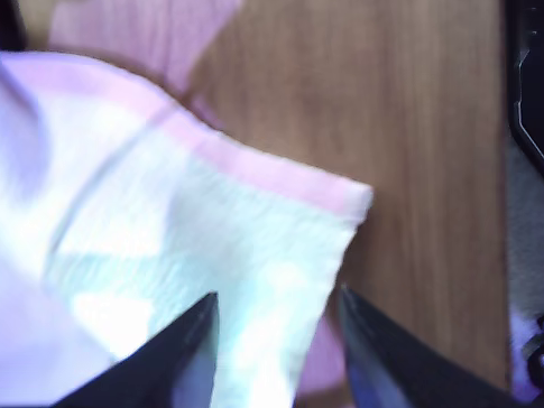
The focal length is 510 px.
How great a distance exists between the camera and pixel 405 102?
154 millimetres

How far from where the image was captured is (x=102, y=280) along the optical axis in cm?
20.9

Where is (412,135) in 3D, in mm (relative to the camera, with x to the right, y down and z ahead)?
(43, -21, 155)

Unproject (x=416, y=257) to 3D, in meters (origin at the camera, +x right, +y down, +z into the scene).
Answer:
(0.046, 0.017, 0.163)

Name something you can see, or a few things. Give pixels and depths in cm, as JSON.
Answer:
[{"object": "towel", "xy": [176, 237], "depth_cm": 19.1}]

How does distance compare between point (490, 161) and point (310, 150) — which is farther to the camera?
point (310, 150)

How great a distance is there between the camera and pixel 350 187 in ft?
0.543

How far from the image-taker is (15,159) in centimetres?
21.8

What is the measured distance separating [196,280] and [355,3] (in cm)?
11.1

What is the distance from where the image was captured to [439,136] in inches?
5.98

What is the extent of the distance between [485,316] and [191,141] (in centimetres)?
11.4

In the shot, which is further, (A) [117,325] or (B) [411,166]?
(A) [117,325]

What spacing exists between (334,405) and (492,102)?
0.389ft

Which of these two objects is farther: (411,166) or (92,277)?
(92,277)

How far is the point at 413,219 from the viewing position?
161 millimetres

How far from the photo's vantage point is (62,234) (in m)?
0.211

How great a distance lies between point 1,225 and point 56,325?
2.11 inches

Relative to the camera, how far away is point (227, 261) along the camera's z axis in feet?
0.614
